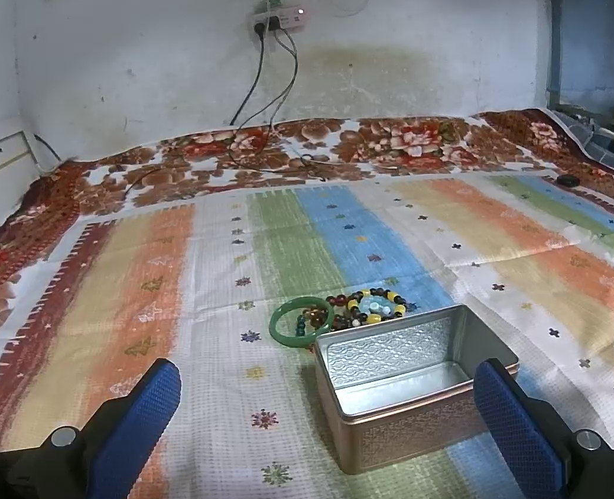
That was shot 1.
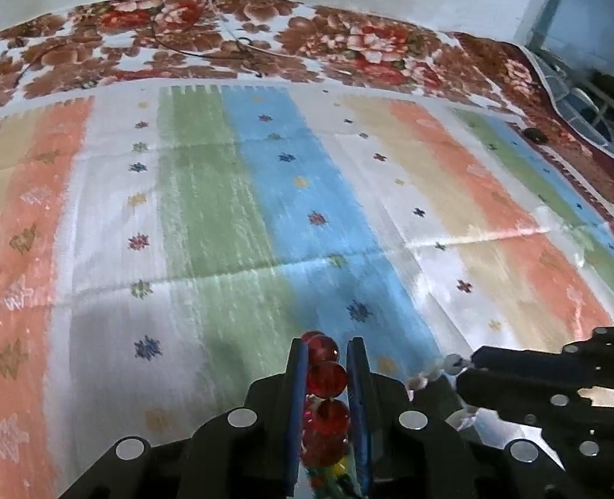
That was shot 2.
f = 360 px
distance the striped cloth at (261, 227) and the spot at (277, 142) 173 millimeters
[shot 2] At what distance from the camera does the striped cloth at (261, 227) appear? 378 millimeters
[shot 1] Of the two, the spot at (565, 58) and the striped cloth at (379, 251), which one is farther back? The spot at (565, 58)
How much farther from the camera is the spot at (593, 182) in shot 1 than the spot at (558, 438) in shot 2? 770 millimeters
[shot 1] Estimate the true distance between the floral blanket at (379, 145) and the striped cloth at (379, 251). 628 millimeters
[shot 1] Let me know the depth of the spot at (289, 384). 326 millimeters
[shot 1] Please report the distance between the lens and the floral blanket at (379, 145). 1069 millimeters
